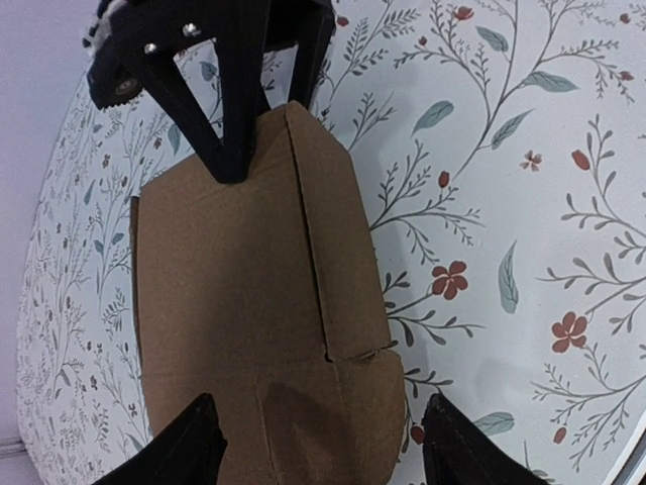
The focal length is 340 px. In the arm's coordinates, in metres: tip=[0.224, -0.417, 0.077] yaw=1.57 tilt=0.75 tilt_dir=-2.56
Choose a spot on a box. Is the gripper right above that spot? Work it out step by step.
Box: pixel (260, 313)
Going straight down, the gripper lands at: (334, 406)
Offset right in the image ≈ -0.030 m
Offset up in the image ≈ 0.029 m
Image right, in the arm's axes = (cos(yaw), sin(yaw)) = (cos(1.57), sin(1.57)) = (0.001, 1.000)
Image up, in the arm's axes = (-sin(yaw), cos(yaw)) = (-1.000, 0.001)
Move = offset right × image right + offset up × image up = -0.030 × (0.001, 1.000) + 0.029 × (-1.000, 0.001) = (-0.029, -0.030) m
Target = tip + move = (0.224, -0.417) + (-0.029, -0.030) = (0.195, -0.447) m
Distance to move = √((-0.029)² + (-0.030)²) = 0.042 m
Lined up (within 0.02 m)? 0.042 ≥ 0.02, so no
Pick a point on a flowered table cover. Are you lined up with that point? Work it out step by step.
Flowered table cover: pixel (488, 118)
Going straight down, the gripper lands at: (334, 406)
Offset right in the image ≈ 0.056 m
Offset up in the image ≈ 0.120 m
Image right, in the arm's axes = (cos(yaw), sin(yaw)) = (cos(1.57), sin(1.57)) = (0.001, 1.000)
Image up, in the arm's axes = (-sin(yaw), cos(yaw)) = (-1.000, 0.001)
Move = offset right × image right + offset up × image up = 0.056 × (0.001, 1.000) + 0.120 × (-1.000, 0.001) = (-0.120, 0.056) m
Target = tip + move = (0.224, -0.417) + (-0.120, 0.056) = (0.104, -0.361) m
Distance to move = √((-0.120)² + 0.056²) = 0.132 m
Lined up (within 0.02 m)? 0.132 ≥ 0.02, so no
